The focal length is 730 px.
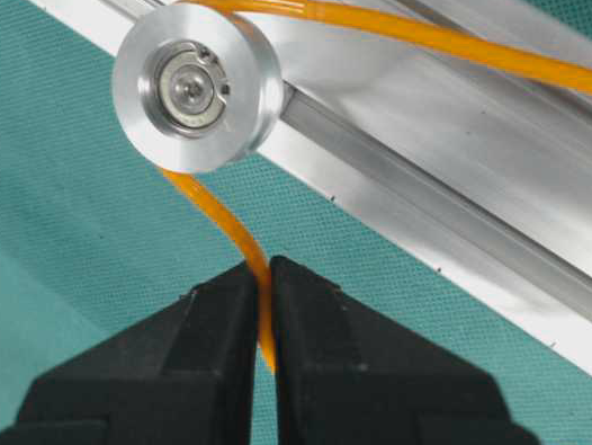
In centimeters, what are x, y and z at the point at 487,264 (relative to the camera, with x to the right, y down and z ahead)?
(4.7, 1.0, 18.0)

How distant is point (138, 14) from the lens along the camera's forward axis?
195 mm

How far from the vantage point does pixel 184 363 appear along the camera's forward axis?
91mm

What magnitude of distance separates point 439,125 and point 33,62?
137mm

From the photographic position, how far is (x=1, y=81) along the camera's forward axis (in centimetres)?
24.2

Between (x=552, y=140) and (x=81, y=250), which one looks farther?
(x=81, y=250)

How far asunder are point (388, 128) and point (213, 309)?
0.267 feet

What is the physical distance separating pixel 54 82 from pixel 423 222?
130 mm

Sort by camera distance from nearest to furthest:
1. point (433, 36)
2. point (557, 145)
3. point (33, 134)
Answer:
1. point (433, 36)
2. point (557, 145)
3. point (33, 134)

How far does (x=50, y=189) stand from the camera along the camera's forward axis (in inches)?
9.69

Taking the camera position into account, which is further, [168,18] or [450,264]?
[450,264]

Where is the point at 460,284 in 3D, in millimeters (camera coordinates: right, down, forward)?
(41, 15, 183)

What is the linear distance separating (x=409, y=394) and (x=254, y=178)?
0.477ft

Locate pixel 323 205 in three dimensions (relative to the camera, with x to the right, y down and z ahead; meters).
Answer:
(0.008, -0.005, 0.215)

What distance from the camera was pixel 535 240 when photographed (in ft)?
0.573

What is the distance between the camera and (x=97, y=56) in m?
0.228

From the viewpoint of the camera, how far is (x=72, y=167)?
0.241 m

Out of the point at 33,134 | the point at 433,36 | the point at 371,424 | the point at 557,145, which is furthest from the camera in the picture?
the point at 33,134

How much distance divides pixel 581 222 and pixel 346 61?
6.7 cm

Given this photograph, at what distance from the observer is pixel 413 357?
0.300ft

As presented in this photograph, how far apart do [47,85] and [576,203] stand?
164 millimetres

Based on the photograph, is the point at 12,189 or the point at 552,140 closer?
the point at 552,140

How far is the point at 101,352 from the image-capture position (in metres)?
0.094
